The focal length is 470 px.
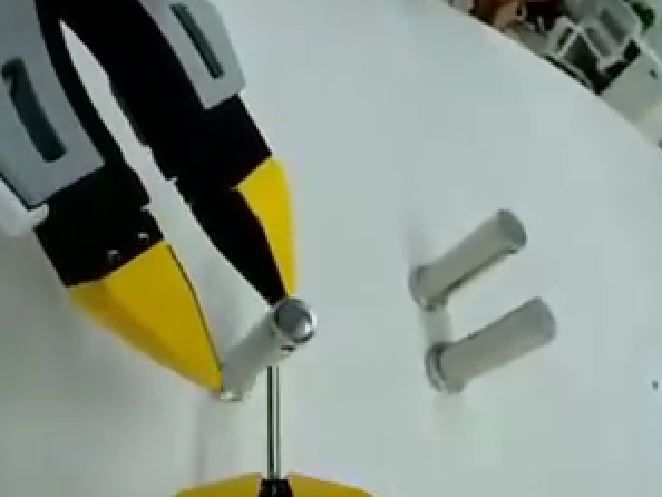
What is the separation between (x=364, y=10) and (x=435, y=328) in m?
0.31

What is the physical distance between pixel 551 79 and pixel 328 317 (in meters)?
0.56

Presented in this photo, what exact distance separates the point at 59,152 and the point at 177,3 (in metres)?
0.06

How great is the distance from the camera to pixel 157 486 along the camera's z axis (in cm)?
13.8

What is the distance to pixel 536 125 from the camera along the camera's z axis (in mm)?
451

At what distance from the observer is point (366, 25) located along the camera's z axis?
38.5cm

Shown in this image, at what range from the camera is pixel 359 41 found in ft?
1.18

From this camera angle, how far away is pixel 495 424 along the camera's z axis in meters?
0.23

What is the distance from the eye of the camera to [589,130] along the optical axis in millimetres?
560

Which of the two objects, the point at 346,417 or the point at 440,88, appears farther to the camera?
the point at 440,88

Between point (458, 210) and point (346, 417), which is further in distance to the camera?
point (458, 210)

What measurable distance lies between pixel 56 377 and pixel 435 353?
0.17 metres

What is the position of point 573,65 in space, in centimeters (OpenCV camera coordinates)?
(193.1, -140.0, 313.8)

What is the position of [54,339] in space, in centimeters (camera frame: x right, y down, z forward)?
(-9.8, 3.3, 14.6)

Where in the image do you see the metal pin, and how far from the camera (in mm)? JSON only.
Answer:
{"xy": [264, 348], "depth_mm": 130}

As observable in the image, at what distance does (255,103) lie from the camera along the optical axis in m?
0.26

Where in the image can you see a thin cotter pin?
[273, 426]

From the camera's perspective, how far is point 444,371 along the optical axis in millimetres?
214

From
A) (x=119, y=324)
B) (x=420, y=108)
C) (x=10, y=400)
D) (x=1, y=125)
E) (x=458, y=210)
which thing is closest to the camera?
(x=1, y=125)
